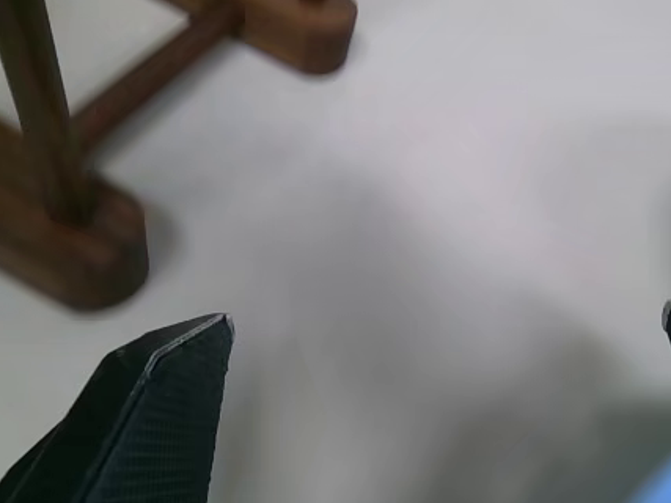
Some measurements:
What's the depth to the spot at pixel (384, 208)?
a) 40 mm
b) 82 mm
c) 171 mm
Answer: c) 171 mm
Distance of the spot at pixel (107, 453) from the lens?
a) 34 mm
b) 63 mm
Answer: b) 63 mm
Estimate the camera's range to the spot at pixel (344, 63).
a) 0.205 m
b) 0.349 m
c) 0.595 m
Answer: a) 0.205 m
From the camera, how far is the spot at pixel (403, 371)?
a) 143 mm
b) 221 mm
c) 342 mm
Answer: a) 143 mm
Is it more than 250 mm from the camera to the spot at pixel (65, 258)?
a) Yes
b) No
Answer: b) No
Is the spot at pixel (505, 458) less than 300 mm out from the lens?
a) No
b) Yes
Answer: b) Yes
